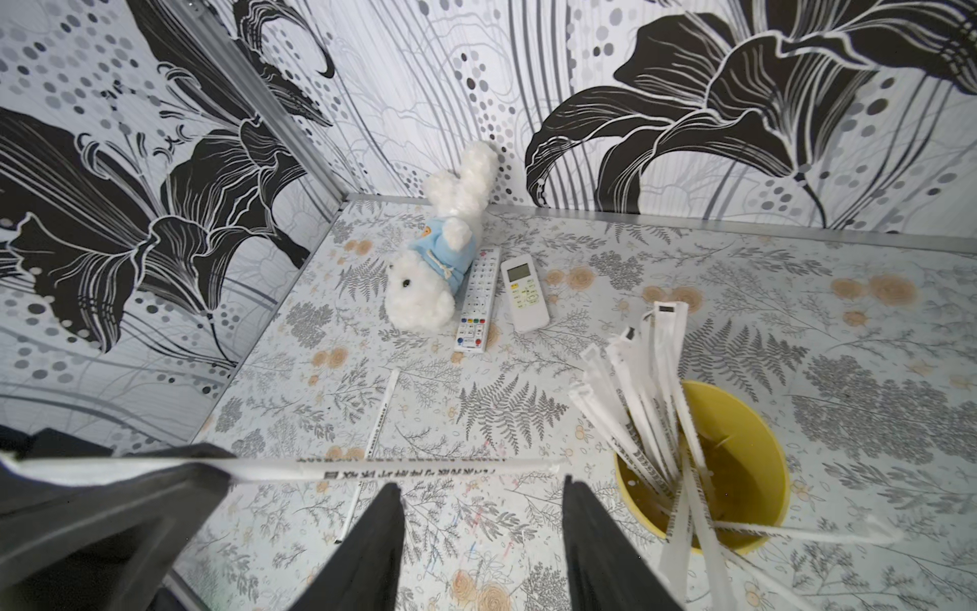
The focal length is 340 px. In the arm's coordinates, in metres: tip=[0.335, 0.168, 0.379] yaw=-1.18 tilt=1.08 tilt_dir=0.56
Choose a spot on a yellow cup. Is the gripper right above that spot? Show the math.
Yellow cup: pixel (751, 480)
Going straight down, the gripper lands at: (582, 542)
Error right in the picture ≈ 0.151 m
Error up in the picture ≈ 0.038 m
Picture right, in the arm's axes = (cos(yaw), sin(yaw)) = (cos(-1.18), sin(-1.18)) = (0.381, -0.925)
Picture up, in the arm's axes = (-sin(yaw), cos(yaw)) = (0.925, 0.381)
Move = error right * picture right + error up * picture up = 0.151 * (0.381, -0.925) + 0.038 * (0.925, 0.381) = (0.093, -0.125) m
Goal = tip + move = (0.335, 0.168) + (0.093, -0.125) = (0.428, 0.043) m
Length of the move = sqrt(0.093^2 + (-0.125)^2) = 0.156 m
Lined up (within 0.02 m)? 0.156 >= 0.02, so no
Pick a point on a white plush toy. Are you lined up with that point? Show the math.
White plush toy: pixel (425, 270)
Going straight down, the gripper lands at: (582, 542)
Error right in the picture ≈ -0.176 m
Error up in the picture ≈ 0.323 m
Picture right, in the arm's axes = (cos(yaw), sin(yaw)) = (cos(-1.18), sin(-1.18)) = (0.381, -0.925)
Picture up, in the arm's axes = (-sin(yaw), cos(yaw)) = (0.925, 0.381)
Move = error right * picture right + error up * picture up = -0.176 * (0.381, -0.925) + 0.323 * (0.925, 0.381) = (0.232, 0.286) m
Goal = tip + move = (0.335, 0.168) + (0.232, 0.286) = (0.567, 0.454) m
Length of the move = sqrt(0.232^2 + 0.286^2) = 0.368 m
Lined up (within 0.02 m)? 0.368 >= 0.02, so no
